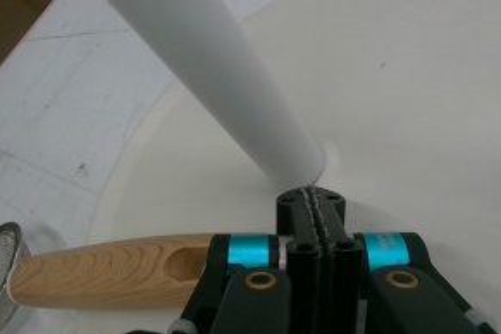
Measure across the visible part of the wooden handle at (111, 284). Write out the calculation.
Actual size ≈ 2.1 cm
Opposite edges: (108, 243), (113, 308)
Apparent size = sqrt((113 - 108)^2 + (308 - 243)^2) = 65 px
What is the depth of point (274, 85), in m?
0.09
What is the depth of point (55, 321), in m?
0.17
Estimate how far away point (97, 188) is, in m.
0.20
